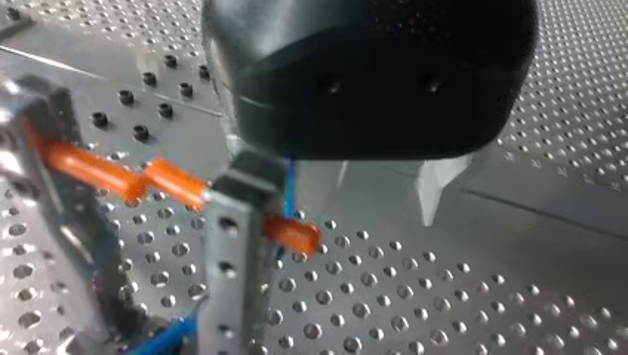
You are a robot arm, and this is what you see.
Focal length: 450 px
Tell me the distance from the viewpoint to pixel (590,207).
31.5 centimeters
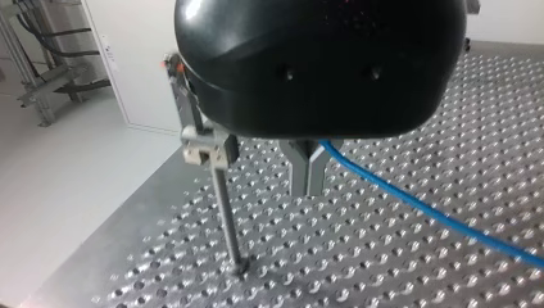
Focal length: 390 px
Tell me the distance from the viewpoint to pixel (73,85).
199.6 centimeters
